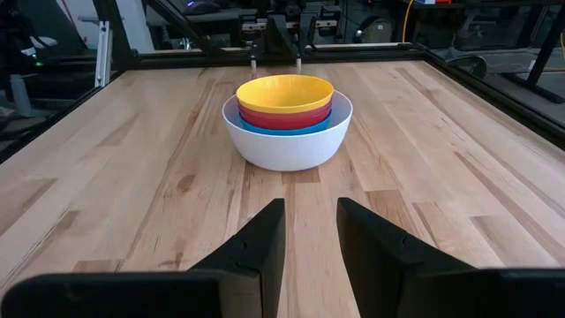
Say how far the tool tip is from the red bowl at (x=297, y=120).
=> 21.3cm
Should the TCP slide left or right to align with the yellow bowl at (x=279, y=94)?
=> Left
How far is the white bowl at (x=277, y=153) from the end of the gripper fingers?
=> 20.4cm
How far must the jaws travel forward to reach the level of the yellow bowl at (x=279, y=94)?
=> 31.1cm
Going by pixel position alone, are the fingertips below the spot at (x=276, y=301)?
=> No
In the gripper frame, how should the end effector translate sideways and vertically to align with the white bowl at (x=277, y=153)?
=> Left: 2.0cm and down: 4.7cm
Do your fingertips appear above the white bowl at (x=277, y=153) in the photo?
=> No
